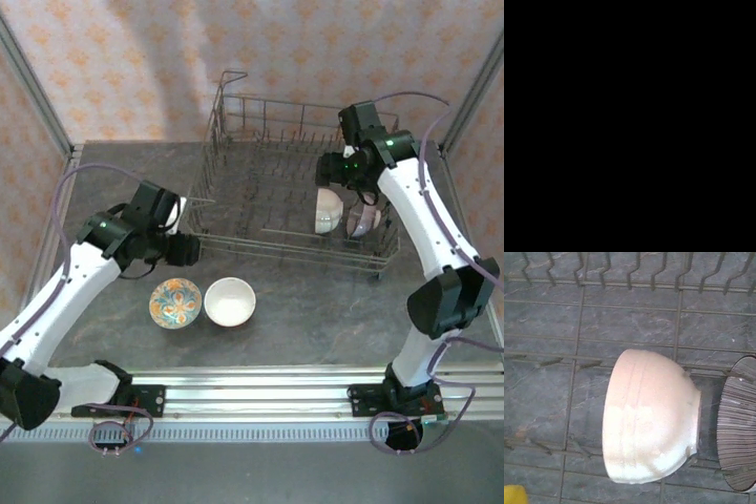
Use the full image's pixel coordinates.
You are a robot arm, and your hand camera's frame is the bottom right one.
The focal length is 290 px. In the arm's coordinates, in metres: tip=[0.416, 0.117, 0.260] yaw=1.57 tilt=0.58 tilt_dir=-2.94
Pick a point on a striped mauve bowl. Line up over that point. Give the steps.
Striped mauve bowl: at (755, 432)
Going straight down, the gripper lands at: (667, 456)
Gap right in the picture ≈ 0.080 m
Gap up in the picture ≈ 0.015 m
Picture right, in the arm's axes = (cos(yaw), sin(yaw)) = (cos(1.57), sin(1.57)) = (0.001, 1.000)
Picture up, in the arm's axes = (-sin(yaw), cos(yaw)) = (-1.000, 0.001)
Move = gap right × picture right + gap up × picture up = 0.080 × (0.001, 1.000) + 0.015 × (-1.000, 0.001) = (-0.015, 0.080) m
New position = tip + move = (0.416, 0.117) + (-0.015, 0.080) = (0.401, 0.197) m
Length of the move = √((-0.015)² + 0.080²) = 0.081 m
Lined up to begin with (within 0.02 m)? 0.081 ≥ 0.02, so no
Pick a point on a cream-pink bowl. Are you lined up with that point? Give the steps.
Cream-pink bowl: at (647, 425)
Going straight down, the gripper lands at: (667, 456)
Gap right in the picture ≈ -0.013 m
Gap up in the picture ≈ 0.022 m
Picture right, in the arm's axes = (cos(yaw), sin(yaw)) = (cos(1.57), sin(1.57)) = (0.001, 1.000)
Picture up, in the arm's axes = (-sin(yaw), cos(yaw)) = (-1.000, 0.001)
Move = gap right × picture right + gap up × picture up = -0.013 × (0.001, 1.000) + 0.022 × (-1.000, 0.001) = (-0.022, -0.013) m
New position = tip + move = (0.416, 0.117) + (-0.022, -0.013) = (0.394, 0.104) m
Length of the move = √((-0.022)² + (-0.013)²) = 0.026 m
Lined up (within 0.02 m)? 0.026 ≥ 0.02, so no
